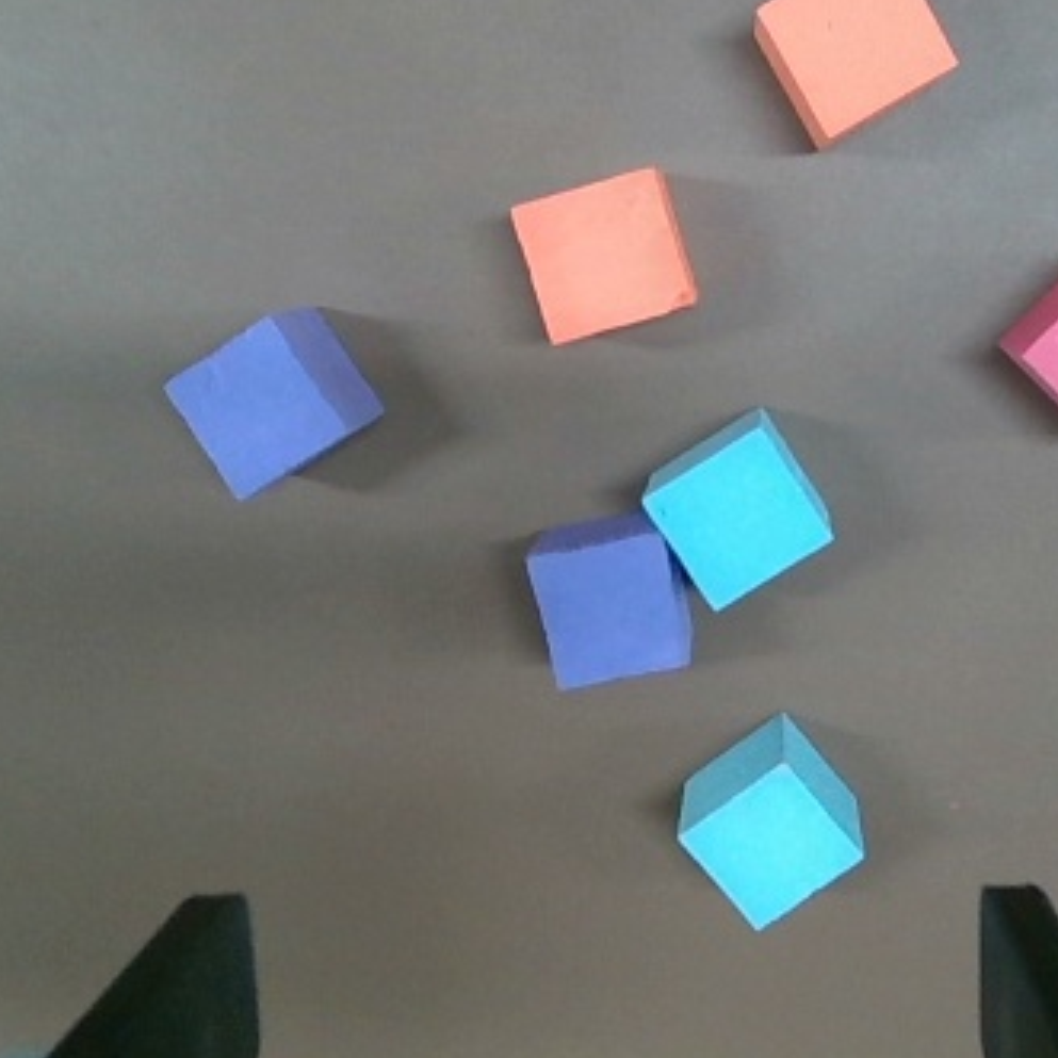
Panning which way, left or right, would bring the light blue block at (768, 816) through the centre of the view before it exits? right
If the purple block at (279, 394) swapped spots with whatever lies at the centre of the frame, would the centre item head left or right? left
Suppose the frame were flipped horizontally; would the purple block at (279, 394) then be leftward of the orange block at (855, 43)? no
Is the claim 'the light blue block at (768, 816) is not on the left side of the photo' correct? yes
